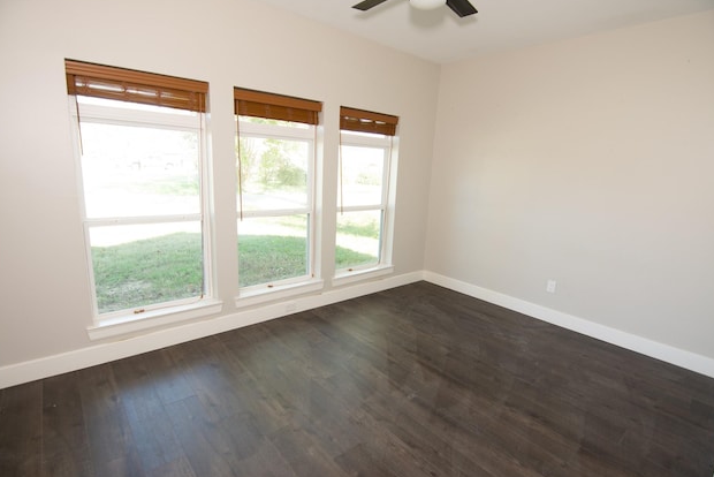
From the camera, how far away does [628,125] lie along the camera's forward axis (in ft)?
9.66

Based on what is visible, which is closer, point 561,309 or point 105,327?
point 105,327

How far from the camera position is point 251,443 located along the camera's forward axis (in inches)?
73.2

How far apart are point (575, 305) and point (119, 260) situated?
13.2 feet

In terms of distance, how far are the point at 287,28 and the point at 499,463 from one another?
135 inches

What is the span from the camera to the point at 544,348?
3.03 metres

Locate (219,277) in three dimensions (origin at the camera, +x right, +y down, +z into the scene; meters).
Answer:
(-1.17, 0.33, 2.94)

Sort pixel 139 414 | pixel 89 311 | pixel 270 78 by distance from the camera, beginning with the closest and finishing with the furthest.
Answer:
pixel 139 414 < pixel 89 311 < pixel 270 78

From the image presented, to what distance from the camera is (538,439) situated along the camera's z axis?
1979mm

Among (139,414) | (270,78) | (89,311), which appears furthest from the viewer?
(270,78)

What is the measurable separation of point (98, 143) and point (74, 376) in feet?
5.23

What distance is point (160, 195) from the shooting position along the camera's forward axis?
266 cm

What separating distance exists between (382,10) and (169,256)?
2.62 metres

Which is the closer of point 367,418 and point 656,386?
point 367,418

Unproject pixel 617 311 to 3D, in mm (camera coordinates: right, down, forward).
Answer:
(2379, 666, 3134)

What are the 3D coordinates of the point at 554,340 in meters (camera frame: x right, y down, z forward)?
(1.83, 0.94, 3.19)

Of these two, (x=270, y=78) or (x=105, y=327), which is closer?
(x=105, y=327)

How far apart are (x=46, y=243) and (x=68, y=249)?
0.11 m

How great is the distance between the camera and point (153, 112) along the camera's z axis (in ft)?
8.16

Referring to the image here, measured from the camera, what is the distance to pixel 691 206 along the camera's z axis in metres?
2.71

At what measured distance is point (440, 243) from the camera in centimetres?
449

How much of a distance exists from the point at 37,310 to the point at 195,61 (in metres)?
1.99

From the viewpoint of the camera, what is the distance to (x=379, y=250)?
14.3 feet
